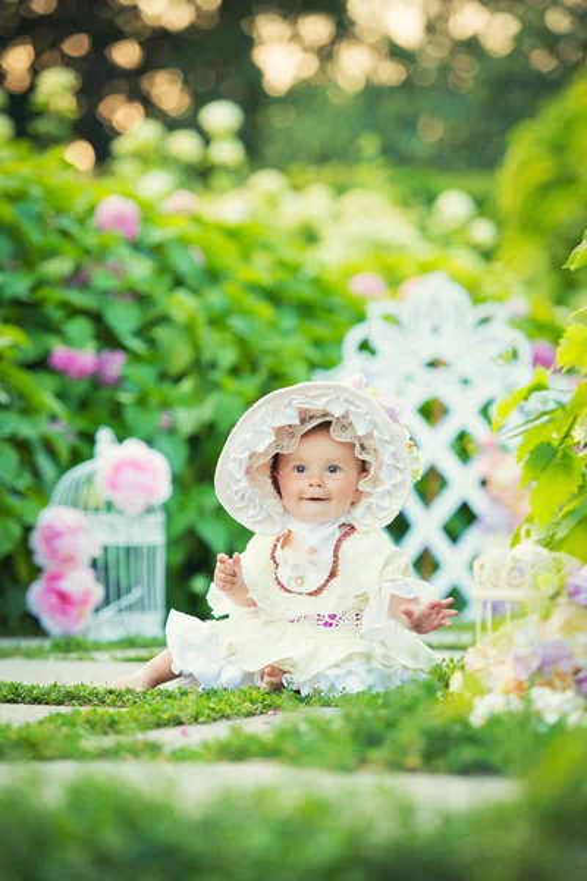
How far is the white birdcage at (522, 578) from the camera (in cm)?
316.2
